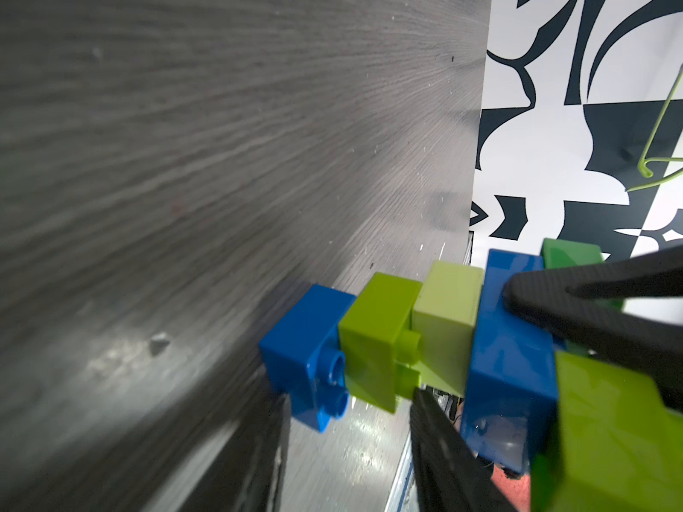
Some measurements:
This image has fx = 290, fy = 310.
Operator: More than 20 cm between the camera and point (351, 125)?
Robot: nope
